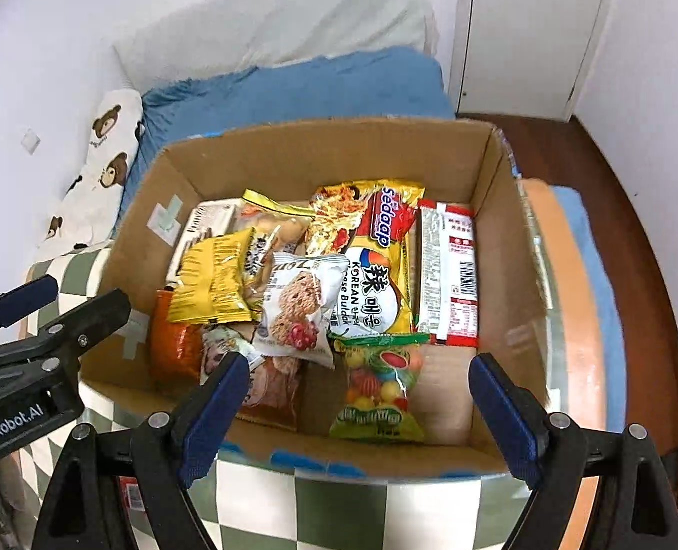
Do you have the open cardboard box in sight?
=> Yep.
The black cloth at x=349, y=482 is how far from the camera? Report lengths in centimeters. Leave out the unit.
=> No black cloth in this image.
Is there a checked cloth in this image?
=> Yep.
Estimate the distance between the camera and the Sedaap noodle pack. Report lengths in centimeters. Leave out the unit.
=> 26.0
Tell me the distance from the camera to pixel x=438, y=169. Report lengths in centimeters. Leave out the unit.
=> 25.8
